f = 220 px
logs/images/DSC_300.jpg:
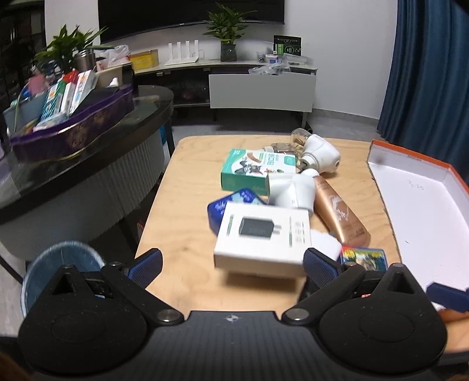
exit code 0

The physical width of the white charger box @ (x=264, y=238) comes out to 0.074 m.
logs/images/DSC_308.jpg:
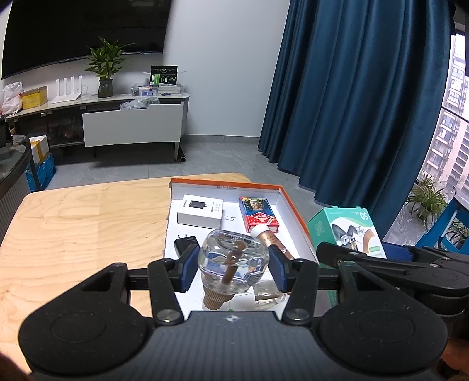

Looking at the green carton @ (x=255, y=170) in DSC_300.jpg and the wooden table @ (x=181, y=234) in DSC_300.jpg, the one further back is the green carton.
